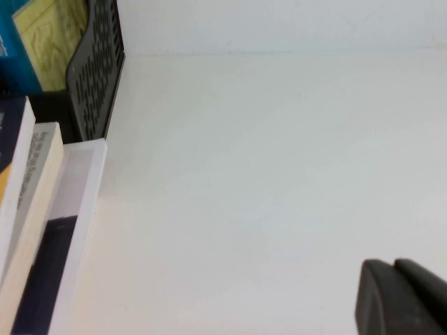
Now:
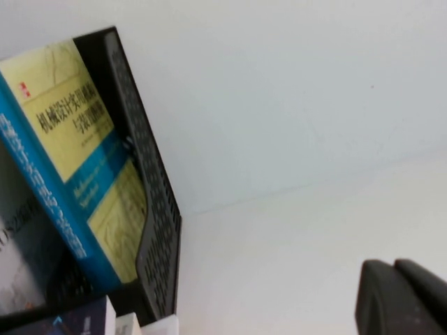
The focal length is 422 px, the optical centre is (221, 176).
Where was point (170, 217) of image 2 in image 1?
[112, 47]
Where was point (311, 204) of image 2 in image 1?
[267, 70]
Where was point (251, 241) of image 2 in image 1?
[197, 93]
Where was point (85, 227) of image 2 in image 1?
[9, 22]
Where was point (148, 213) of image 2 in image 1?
[87, 29]
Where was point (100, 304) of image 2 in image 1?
[16, 103]
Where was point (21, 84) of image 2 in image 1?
out of view
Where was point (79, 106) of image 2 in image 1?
out of view
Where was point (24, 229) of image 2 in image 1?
out of view
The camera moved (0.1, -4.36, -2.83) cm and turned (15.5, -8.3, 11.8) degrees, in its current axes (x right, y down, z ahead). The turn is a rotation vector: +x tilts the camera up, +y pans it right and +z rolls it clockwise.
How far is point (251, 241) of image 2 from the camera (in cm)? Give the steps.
In image 1: (197, 93)
Lens distortion: small
Corrected for the turn = (197, 93) rotated by (-15.5, 8.3, -11.8) degrees = (254, 208)
Disparity in y = 208 - 241 = -33 px
Pixels from centre = 208 - 176 = 32 px
Depth = (focal length * move down - pixels from centre * move ahead) / disparity = (422 * (-4.36) - 32 * (-2.83)) / (-33) = (-1839.92 - (-90.56)) / (-33) = -1749.36 / (-33) = 53.0 cm
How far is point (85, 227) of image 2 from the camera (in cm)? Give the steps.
In image 1: (9, 22)
Lens distortion: small
Corrected for the turn = (9, 22) rotated by (-15.5, 8.3, -11.8) degrees = (75, 182)
Disparity in y = 182 - 227 = -45 px
Pixels from centre = 182 - 176 = 6 px
Depth = (focal length * move down - pixels from centre * move ahead) / disparity = (422 * (-4.36) - 6 * (-2.83)) / (-45) = (-1839.92 - (-16.98)) / (-45) = -1822.94 / (-45) = 40.5 cm
